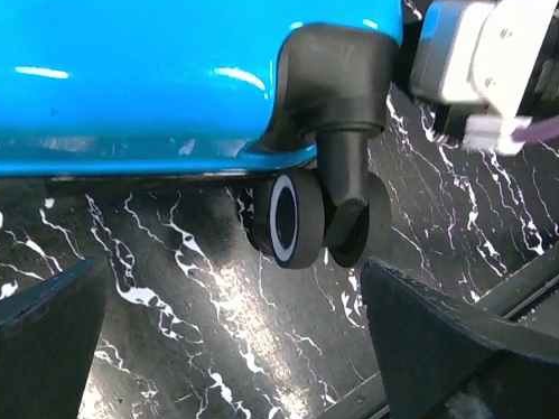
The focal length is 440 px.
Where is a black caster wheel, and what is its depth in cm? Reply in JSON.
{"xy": [367, 239], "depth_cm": 21.9}
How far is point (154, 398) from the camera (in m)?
0.364
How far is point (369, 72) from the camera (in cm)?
19.9
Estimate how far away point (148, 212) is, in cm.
38.1
